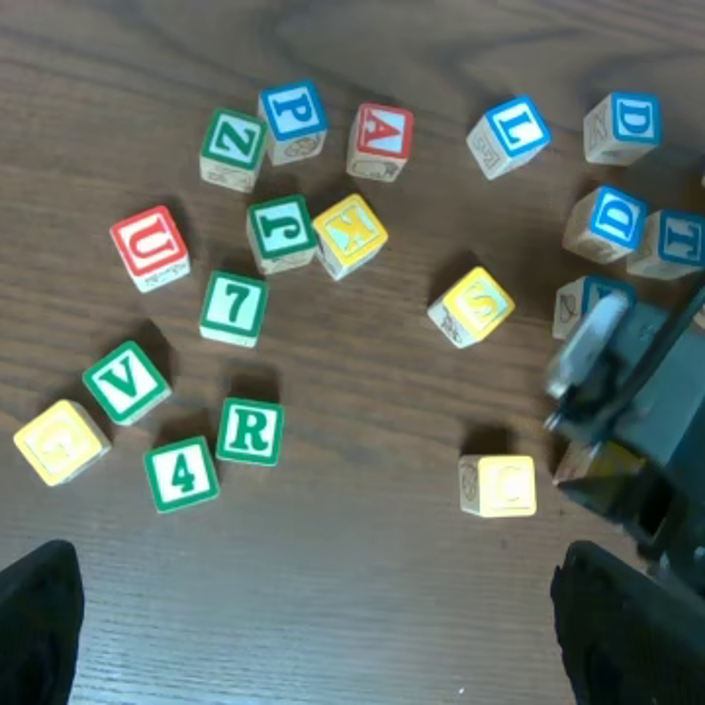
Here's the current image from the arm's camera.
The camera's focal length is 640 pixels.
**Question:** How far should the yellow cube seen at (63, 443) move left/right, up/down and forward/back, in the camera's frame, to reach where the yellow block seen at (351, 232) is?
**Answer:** 13.7 cm right / 10.6 cm up / 3.4 cm forward

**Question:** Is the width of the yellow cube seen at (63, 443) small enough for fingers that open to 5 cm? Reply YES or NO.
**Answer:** YES

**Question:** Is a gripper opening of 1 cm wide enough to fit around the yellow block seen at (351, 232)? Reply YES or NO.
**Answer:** NO

